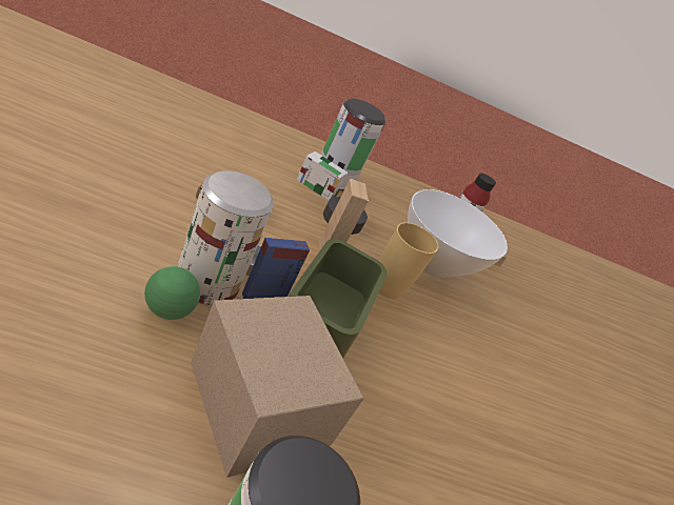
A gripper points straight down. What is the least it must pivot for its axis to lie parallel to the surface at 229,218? Around 1°.
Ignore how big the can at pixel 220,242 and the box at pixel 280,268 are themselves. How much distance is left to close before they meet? Around 0.4 cm.
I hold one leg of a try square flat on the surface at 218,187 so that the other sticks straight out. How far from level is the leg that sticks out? Around 90°.
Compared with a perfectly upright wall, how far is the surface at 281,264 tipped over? Around 0°.
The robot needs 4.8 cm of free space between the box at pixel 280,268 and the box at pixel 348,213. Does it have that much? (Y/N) Y.
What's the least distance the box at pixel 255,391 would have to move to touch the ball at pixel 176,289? Around 3.8 cm.
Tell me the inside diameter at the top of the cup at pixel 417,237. Around 5.1 cm.
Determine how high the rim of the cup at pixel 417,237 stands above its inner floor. Around 8.1 cm.
